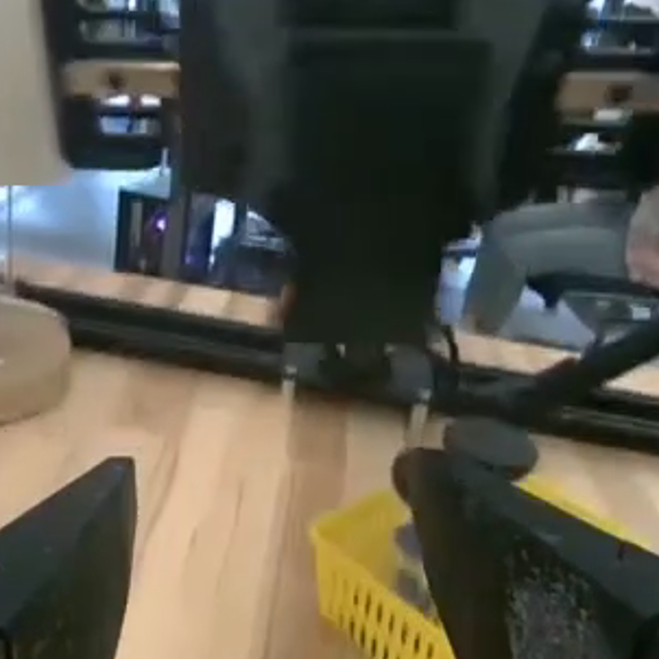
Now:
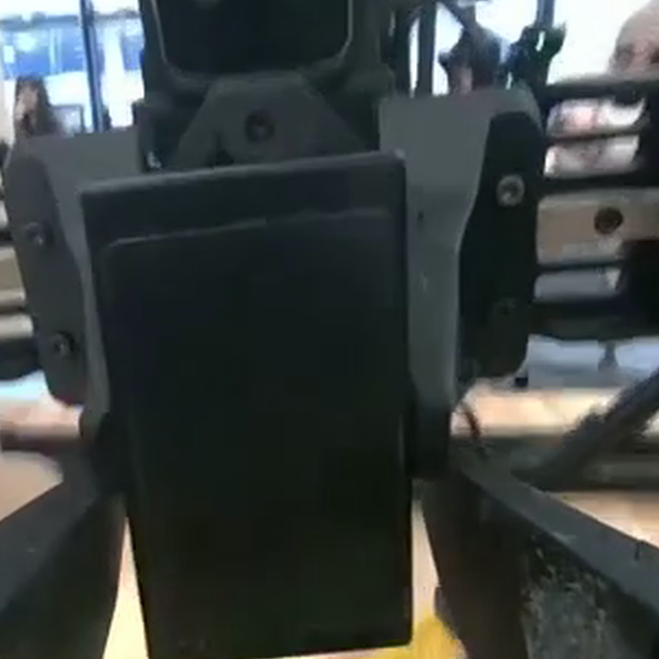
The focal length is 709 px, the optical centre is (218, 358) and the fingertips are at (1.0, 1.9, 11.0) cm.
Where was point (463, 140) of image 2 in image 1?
[523, 18]
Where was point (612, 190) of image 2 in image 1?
[626, 70]
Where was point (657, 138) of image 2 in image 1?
out of view
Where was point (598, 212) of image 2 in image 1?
[613, 86]
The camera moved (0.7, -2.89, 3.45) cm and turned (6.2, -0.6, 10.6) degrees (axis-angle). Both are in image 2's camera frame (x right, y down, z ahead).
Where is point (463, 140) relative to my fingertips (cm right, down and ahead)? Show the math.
In image 1: (523, 18)
Lens distortion: small
Without the rotation = (523, 18) rotated by (-6.2, 0.6, -10.6) degrees = (459, 59)
Parallax in y = 59 - 140 = -81 px
Pixels from centre = 59 - 358 = -299 px
Depth = (focal length × move down - pixels from centre × move ahead) / parallax = (709 × (-2.89) - (-299) × 3.45) / (-81) = (-2049.01 - (-1031.55)) / (-81) = -1017.46 / (-81) = 12.6 cm
Right of the camera = (x - centre x) × depth / focal length = (463 - 218) × 12.6 / 709 = 4.4 cm
Down from the camera = (y - centre y) × depth / focal length = (140 - 358) × 12.6 / 709 = -3.9 cm
Offset = (right, down, depth) - fingertips = (4.4, -3.9, 12.6) - (1.0, 1.9, 11.0) = (3.4, -5.8, 1.6) cm
Between the fingers? no
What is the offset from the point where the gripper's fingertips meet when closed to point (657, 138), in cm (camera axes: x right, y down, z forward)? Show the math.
In image 1: out of view, so can't triangulate
Estimated depth ≈ 14.3 cm
Right of the camera ≈ 9.0 cm
Down from the camera ≈ -4.5 cm
Offset = (right, down, depth) - fingertips = (9.0, -4.5, 14.3) - (1.0, 1.9, 11.0) = (8.0, -6.4, 3.3) cm
Between the fingers? no
